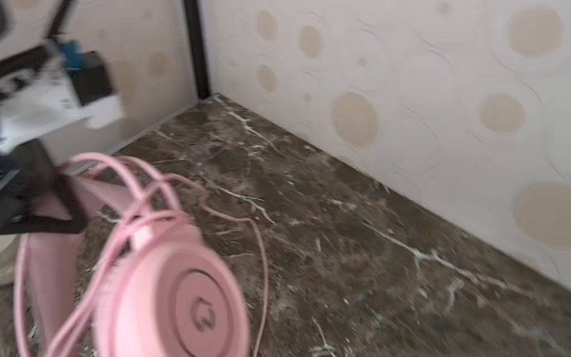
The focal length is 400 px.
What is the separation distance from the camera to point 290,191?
770mm

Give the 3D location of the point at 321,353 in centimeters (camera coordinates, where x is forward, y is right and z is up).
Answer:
(55.8, 4.6, -22.2)

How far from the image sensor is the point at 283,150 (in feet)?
2.792

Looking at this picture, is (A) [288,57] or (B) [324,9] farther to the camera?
(A) [288,57]

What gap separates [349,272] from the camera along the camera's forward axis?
647 mm

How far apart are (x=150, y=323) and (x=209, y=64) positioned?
860 mm

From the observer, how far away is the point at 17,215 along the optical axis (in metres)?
0.271

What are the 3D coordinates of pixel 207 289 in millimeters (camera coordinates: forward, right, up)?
(254, -51, -66)

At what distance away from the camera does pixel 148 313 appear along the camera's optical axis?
8.27 inches

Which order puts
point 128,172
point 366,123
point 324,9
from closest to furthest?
1. point 128,172
2. point 324,9
3. point 366,123

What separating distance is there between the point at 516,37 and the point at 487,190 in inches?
8.97

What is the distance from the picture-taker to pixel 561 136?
551mm

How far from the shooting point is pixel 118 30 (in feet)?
2.637

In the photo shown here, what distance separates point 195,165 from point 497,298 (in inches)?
22.32

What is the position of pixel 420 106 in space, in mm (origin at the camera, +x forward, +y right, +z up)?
(663, 212, 109)

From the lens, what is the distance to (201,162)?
826mm

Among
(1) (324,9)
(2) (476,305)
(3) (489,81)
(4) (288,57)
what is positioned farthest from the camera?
(4) (288,57)

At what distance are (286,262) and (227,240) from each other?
0.353 ft

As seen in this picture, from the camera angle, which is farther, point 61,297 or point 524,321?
point 524,321

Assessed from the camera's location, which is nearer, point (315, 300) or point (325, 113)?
point (315, 300)

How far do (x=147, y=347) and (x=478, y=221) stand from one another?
627 millimetres

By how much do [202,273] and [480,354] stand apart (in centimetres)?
46.7

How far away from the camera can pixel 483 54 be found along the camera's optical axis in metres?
0.559
